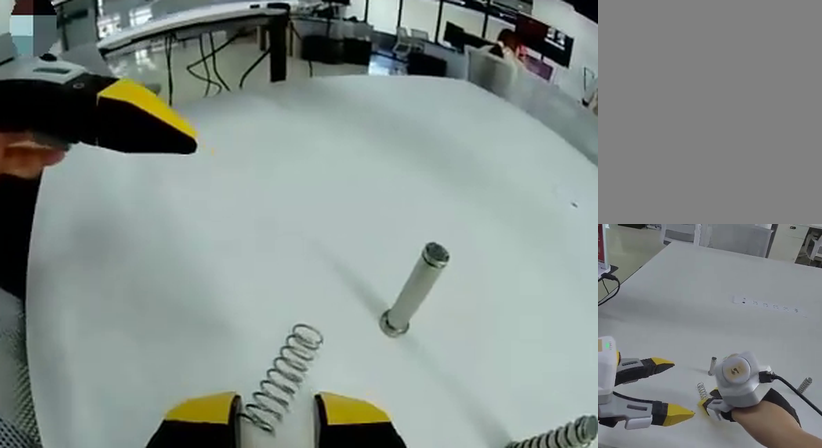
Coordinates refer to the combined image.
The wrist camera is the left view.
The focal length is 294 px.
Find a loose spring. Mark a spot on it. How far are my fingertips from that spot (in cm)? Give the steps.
Where the fingertips would meet: pixel (276, 400), depth ≈ 12.5 cm
Loose spring: pixel (283, 378), depth ≈ 12.9 cm
Ahead = object depth - fingertip depth = 12.9 - 12.5 = 0.4 cm
Right of the fingertips ≈ 0.3 cm
Down from the fingertips ≈ -1.0 cm
Straight-line distance = √(ahead² + right² + down²) = √(0.4² + 0.3² + (-1.0)²) = 1.1 cm
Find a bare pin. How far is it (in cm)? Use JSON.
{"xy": [415, 291], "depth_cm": 11.4}
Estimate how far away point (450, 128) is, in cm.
33.6
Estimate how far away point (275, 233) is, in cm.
19.1
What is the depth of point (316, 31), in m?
3.704
